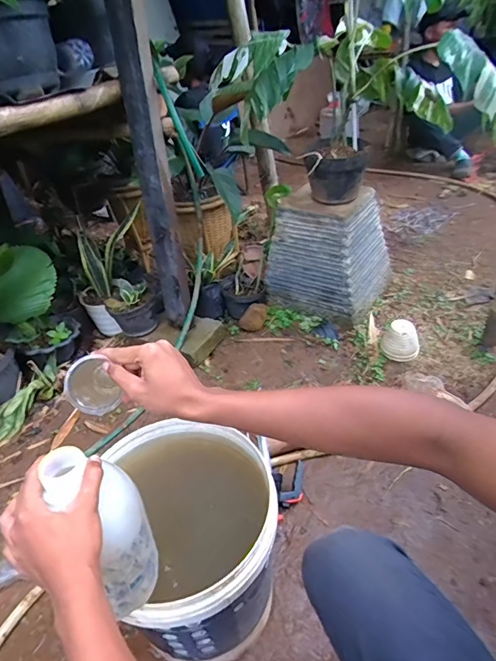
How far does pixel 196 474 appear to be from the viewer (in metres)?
0.75

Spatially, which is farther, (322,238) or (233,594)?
(322,238)

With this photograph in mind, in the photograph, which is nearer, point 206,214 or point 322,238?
point 322,238

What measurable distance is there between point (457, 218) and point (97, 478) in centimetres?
247.9

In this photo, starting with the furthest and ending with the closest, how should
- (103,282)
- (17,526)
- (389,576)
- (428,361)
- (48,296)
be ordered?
(103,282), (428,361), (48,296), (389,576), (17,526)

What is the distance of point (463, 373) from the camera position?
1.34 metres

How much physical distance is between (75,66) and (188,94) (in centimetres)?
157.0

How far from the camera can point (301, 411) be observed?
0.43 m

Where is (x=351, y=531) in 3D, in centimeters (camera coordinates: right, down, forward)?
(15.5, 29.9, 62.8)

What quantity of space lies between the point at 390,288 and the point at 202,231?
82.5 centimetres

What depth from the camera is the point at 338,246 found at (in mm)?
1465

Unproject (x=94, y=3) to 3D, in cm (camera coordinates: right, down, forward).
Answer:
(-42.2, -89.9, 115.9)

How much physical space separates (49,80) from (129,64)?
21.0cm

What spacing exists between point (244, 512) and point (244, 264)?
4.247 ft

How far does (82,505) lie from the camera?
16.68 inches

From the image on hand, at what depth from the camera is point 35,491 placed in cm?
42.8

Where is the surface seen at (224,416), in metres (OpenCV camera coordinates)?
(-0.026, 0.094, 0.460)

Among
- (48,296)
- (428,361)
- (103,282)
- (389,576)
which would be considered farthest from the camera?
(103,282)

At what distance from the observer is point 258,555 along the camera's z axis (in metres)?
0.59

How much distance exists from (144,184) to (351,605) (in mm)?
1216

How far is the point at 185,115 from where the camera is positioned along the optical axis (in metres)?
1.77

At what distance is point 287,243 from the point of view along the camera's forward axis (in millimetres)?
1586

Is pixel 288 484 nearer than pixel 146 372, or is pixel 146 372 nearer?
pixel 146 372
